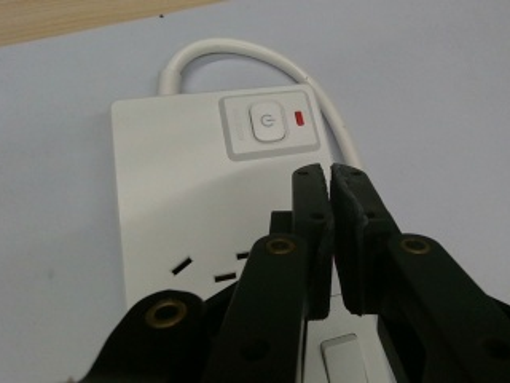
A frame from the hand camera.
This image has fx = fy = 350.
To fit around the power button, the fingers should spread 1.3cm.
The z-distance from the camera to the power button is 14.4cm.
